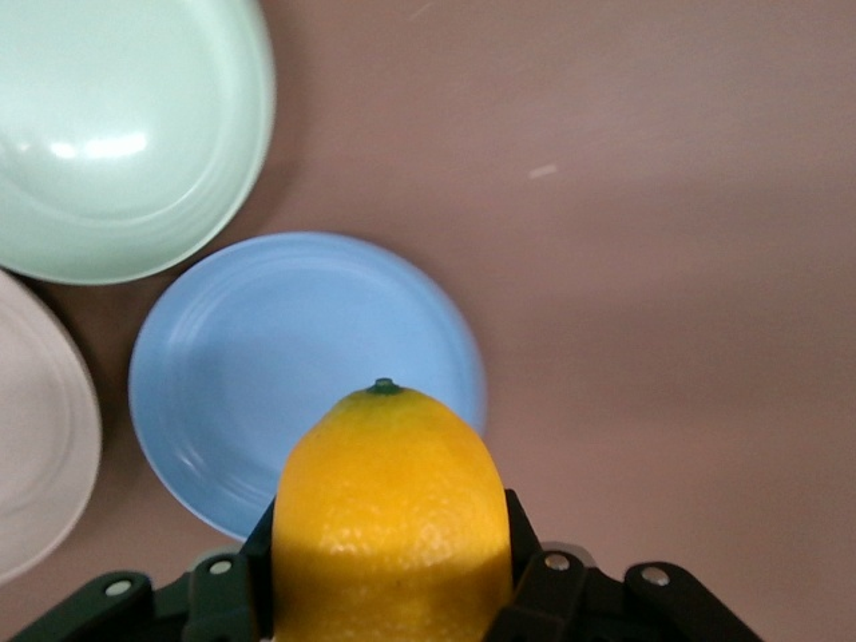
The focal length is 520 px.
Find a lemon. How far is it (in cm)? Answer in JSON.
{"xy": [391, 547], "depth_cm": 10.7}
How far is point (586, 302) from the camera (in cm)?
31.7
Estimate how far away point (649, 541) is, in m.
0.366
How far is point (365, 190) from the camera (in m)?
0.292
